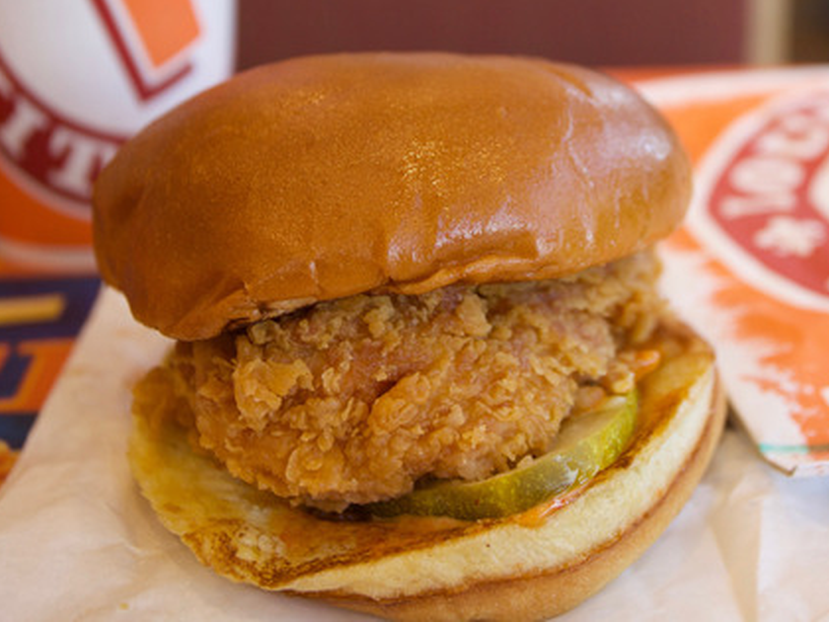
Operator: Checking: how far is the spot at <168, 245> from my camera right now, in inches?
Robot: 9.3 in.
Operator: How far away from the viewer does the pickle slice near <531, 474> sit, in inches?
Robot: 9.1 in.
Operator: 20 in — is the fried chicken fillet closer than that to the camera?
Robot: Yes.
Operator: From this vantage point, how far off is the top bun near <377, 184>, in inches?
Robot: 9.0 in.
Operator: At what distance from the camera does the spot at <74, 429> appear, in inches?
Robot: 10.7 in.
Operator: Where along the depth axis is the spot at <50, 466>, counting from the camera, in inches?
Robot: 10.1 in.
